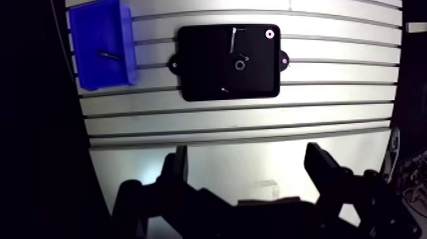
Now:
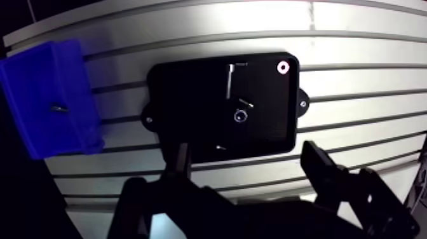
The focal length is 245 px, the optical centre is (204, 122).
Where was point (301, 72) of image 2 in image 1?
[282, 39]
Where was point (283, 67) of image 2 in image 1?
[269, 34]
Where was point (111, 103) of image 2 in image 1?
[147, 52]
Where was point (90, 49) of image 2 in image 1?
[137, 13]
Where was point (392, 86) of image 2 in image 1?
[356, 56]
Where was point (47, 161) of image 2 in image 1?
[82, 102]
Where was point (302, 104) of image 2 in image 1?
[284, 61]
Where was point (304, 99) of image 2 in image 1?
[284, 57]
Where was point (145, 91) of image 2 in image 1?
[175, 45]
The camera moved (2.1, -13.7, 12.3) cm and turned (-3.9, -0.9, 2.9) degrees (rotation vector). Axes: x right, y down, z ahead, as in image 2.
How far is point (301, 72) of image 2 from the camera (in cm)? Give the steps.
Match in image 1: (282, 39)
Lens distortion: too large to triangulate
Depth ≈ 32.3 cm
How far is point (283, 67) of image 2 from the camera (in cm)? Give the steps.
Match in image 1: (269, 34)
Lens distortion: too large to triangulate
Depth ≈ 31.5 cm
